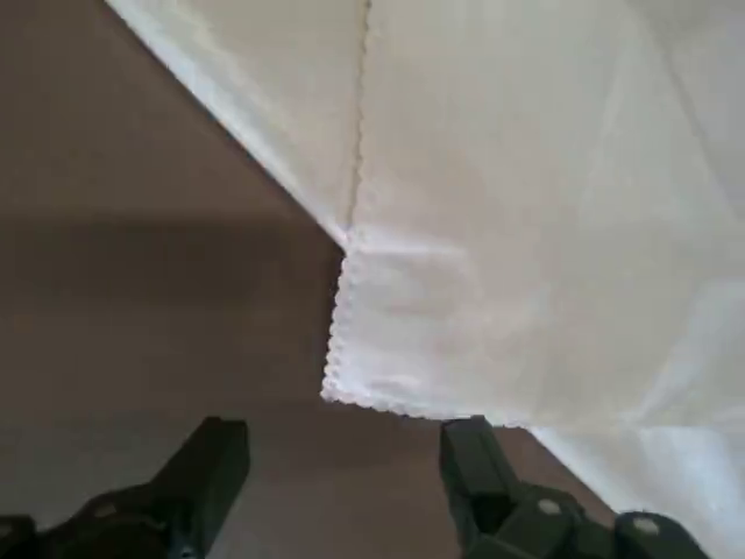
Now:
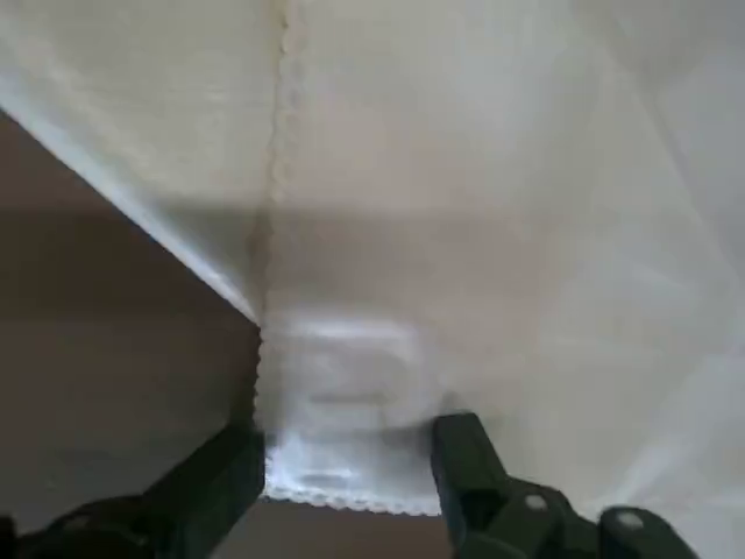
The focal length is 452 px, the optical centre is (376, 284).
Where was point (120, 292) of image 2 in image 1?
[232, 212]
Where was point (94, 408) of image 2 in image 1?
[207, 310]
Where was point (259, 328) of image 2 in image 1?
[341, 246]
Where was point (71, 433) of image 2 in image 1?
[188, 332]
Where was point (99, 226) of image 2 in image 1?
[220, 154]
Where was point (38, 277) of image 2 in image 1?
[171, 196]
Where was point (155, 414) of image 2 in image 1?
[254, 318]
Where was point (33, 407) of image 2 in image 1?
[160, 307]
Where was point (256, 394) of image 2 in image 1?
[337, 302]
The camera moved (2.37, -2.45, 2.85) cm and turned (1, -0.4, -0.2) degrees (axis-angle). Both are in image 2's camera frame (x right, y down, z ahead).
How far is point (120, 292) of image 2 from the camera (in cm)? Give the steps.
In image 1: (232, 212)
Lens distortion: small
Without the rotation = (232, 212) rotated by (-1, 0.4, 0.2) degrees = (236, 220)
Shift in x = 236 - 120 = 116 px
Pixels from centre = 236 - 376 = -140 px
Depth = (focal length × move right - pixels from centre × move ahead) / shift = (452 × 2.37 - (-140) × 2.85) / 116 = (1071.24 - (-399)) / 116 = 1470.24 / 116 = 12.7 cm
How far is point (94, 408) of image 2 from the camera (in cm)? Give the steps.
In image 1: (207, 310)
Lens distortion: small
Without the rotation = (207, 310) rotated by (-1, 0.4, 0.2) degrees = (210, 317)
Shift in x = 210 - 94 = 116 px
Pixels from centre = 210 - 376 = -166 px
Depth = (focal length × move right - pixels from centre × move ahead) / shift = (452 × 2.37 - (-166) × 2.85) / 116 = (1071.24 - (-473.1)) / 116 = 1544.34 / 116 = 13.3 cm
